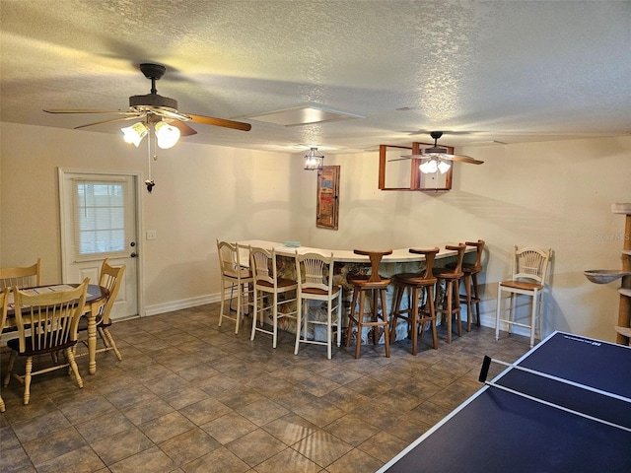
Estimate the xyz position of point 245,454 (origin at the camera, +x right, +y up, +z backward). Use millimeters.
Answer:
(-447, -1403, -2615)

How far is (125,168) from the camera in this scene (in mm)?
5129

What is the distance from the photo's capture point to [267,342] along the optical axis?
4594 millimetres

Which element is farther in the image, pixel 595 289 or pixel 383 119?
pixel 595 289

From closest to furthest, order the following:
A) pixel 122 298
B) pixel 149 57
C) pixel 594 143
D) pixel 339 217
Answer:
pixel 149 57 → pixel 594 143 → pixel 122 298 → pixel 339 217

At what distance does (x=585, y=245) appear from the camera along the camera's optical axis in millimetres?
4539

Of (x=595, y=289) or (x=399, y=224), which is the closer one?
(x=595, y=289)

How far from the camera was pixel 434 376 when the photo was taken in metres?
3.78

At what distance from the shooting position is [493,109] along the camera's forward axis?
304 centimetres

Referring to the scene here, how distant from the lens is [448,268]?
4.93 metres

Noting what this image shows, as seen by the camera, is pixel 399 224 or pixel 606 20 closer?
pixel 606 20

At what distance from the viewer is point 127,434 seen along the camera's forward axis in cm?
281

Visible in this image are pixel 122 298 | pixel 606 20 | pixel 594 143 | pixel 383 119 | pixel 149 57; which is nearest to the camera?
pixel 606 20

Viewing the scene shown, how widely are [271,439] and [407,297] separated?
2.53 meters

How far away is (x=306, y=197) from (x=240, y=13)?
5.79 m

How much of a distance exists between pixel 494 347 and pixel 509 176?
2.08 metres

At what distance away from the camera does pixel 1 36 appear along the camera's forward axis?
182 centimetres

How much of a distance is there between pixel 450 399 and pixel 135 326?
3745 mm

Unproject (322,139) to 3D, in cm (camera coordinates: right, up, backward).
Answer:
(9, 119, -498)

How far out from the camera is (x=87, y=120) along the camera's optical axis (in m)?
4.04

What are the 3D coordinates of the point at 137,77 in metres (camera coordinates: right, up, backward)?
(-1.06, 0.95, -2.43)

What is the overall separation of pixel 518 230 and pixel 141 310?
4955 mm

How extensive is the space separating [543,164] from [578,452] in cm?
410
